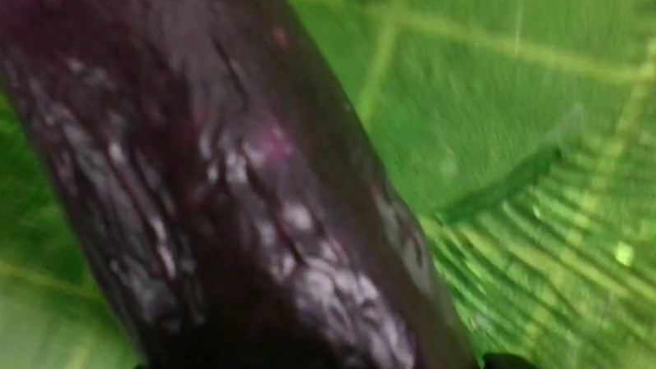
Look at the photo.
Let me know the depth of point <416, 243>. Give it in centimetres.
10.7 centimetres or so.
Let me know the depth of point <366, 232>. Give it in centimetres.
9.7 centimetres or so.
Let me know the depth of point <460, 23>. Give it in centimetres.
13.6 centimetres or so.
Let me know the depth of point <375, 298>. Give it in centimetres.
9.7 centimetres or so.
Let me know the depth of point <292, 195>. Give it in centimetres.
9.3 centimetres or so.
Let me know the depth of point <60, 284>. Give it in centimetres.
15.9 centimetres or so.
